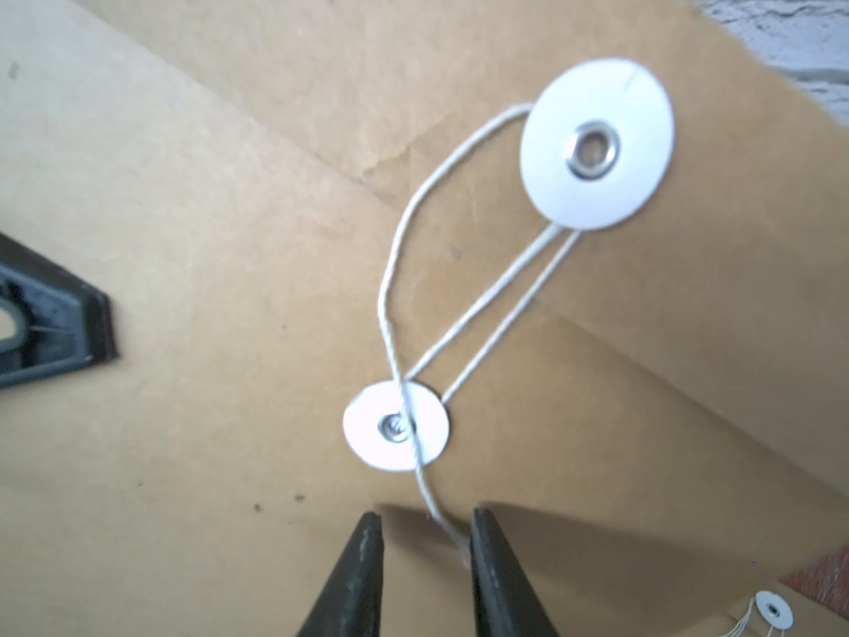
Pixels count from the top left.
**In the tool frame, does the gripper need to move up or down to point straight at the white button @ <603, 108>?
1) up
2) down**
1

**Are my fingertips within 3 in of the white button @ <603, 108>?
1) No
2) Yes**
1

